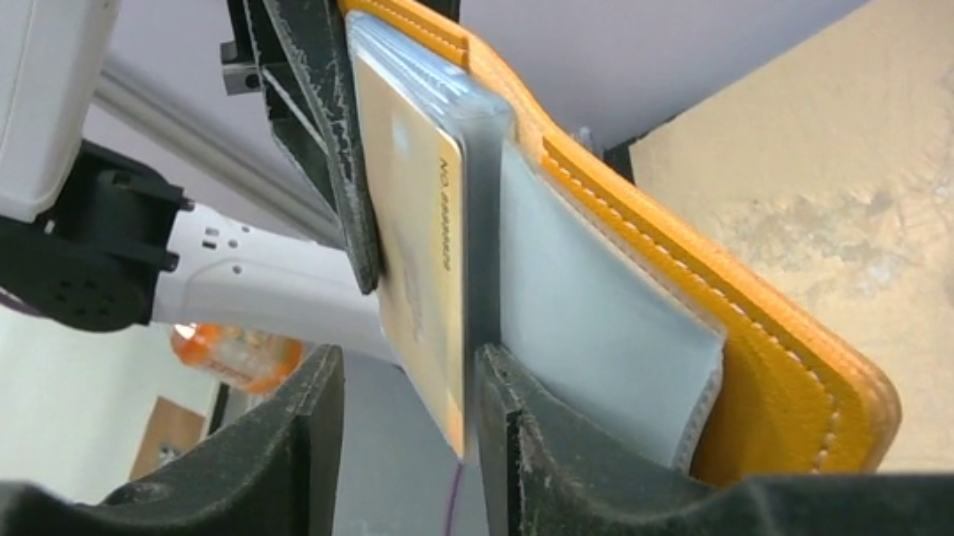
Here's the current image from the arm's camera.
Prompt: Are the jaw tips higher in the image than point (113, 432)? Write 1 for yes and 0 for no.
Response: 1

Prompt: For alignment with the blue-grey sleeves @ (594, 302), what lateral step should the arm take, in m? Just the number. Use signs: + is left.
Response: -0.029

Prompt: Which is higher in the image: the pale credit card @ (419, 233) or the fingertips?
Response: the pale credit card @ (419, 233)

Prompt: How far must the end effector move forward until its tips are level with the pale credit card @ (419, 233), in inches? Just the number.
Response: 0.7

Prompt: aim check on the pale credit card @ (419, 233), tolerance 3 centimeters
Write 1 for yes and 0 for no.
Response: 1

